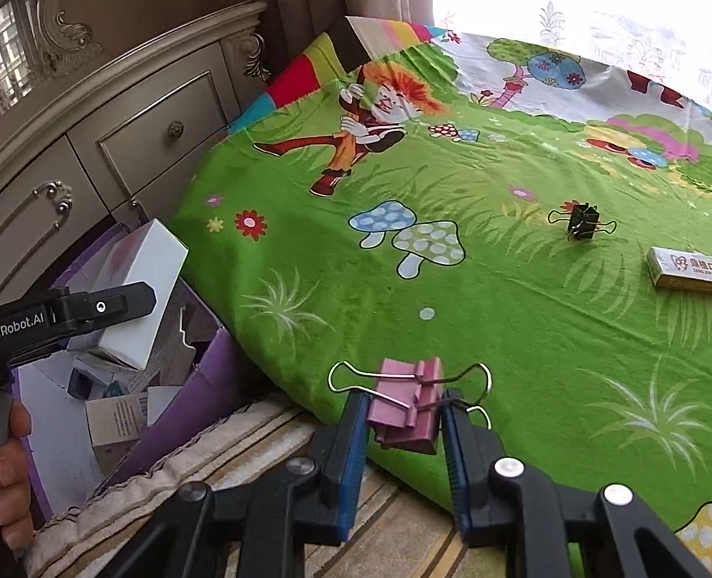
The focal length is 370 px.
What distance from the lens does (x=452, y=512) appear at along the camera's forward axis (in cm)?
15.8

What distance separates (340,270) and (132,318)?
5.88 inches

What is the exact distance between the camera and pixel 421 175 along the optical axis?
0.34 metres

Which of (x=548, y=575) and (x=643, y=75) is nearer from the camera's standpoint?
(x=548, y=575)

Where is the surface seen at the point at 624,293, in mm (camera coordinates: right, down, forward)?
(191, 2, 210)

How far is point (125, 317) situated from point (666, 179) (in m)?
0.51

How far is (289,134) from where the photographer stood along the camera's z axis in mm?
385

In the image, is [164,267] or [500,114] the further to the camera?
[500,114]

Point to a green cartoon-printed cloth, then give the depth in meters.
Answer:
(519, 319), 0.215 meters

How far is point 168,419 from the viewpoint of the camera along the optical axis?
0.704 feet

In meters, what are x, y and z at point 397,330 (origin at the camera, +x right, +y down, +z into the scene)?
(0.026, 0.026, 0.227)

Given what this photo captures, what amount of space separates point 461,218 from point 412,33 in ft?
1.30

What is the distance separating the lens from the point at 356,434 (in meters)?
0.09

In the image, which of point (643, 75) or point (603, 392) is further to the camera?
point (643, 75)

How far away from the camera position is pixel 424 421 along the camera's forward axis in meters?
0.11

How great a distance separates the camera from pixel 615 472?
139 millimetres

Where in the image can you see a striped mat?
[390, 572]

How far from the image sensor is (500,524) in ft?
0.20

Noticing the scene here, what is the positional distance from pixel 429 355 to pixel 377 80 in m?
0.38
